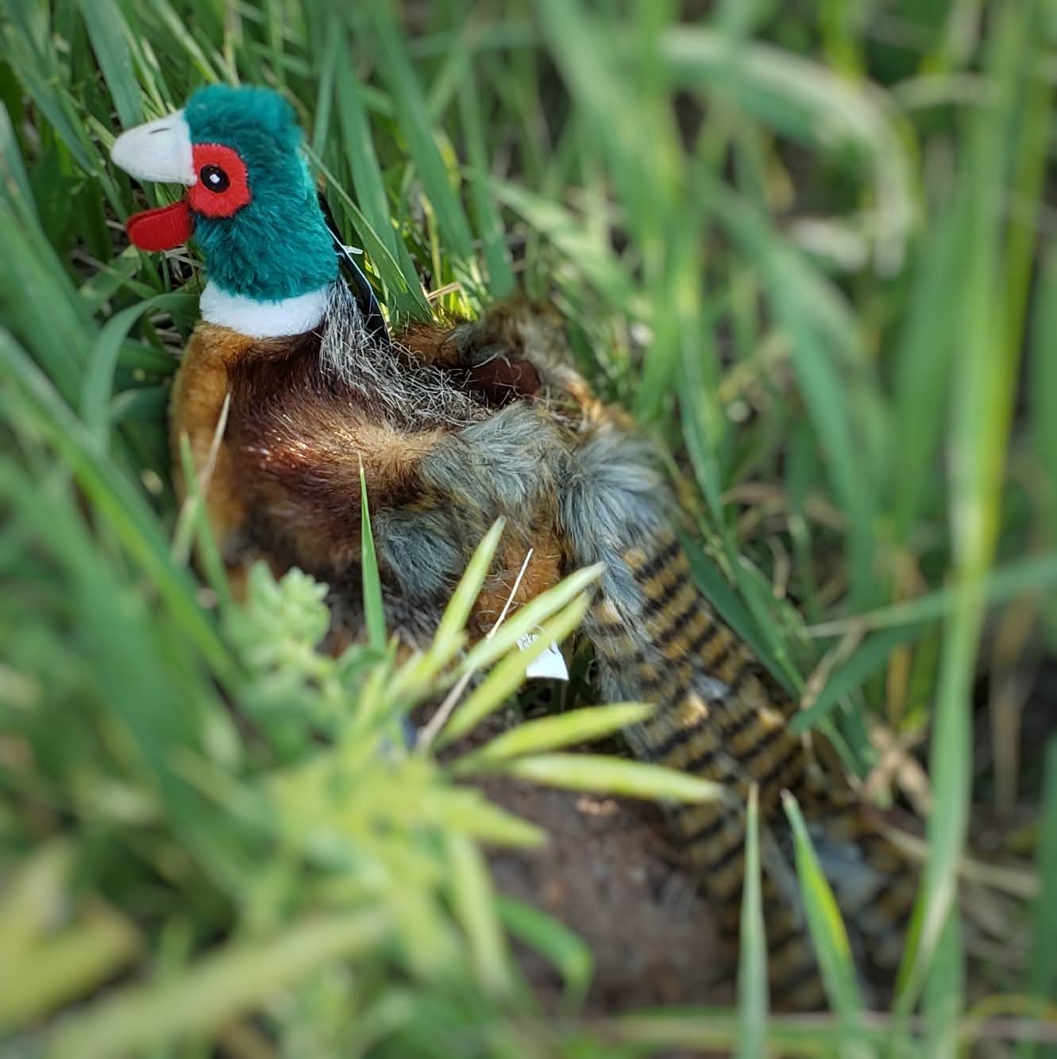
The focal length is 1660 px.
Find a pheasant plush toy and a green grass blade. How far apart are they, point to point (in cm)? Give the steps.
Pheasant plush toy: pixel (462, 479), depth ≈ 51.1 cm
Green grass blade: pixel (611, 777), depth ≈ 38.9 cm
Difference in the image plane ≈ 8.4 cm
Depth difference = 51.1 − 38.9 = 12.2 cm
Total distance = √(difference in the image plane² + depth difference²) = √(8.4² + 12.2²) = 14.8 cm
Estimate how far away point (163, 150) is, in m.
0.49
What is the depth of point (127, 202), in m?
0.55
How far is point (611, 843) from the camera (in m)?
0.49
